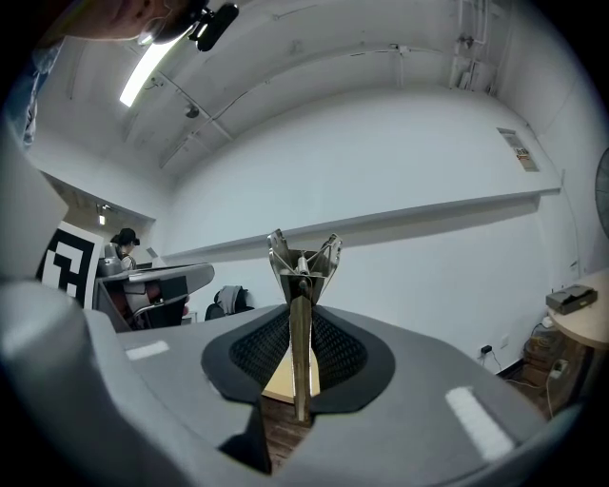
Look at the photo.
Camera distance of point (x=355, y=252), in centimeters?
Estimated at 102 centimeters.
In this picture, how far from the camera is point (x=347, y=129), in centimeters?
Somewhere near 110 centimeters.
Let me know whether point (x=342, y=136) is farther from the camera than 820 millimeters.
yes
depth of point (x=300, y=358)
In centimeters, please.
9 centimeters.
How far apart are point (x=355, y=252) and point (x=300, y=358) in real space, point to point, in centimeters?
It's about 100 centimeters.
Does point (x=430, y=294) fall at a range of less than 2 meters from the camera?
yes
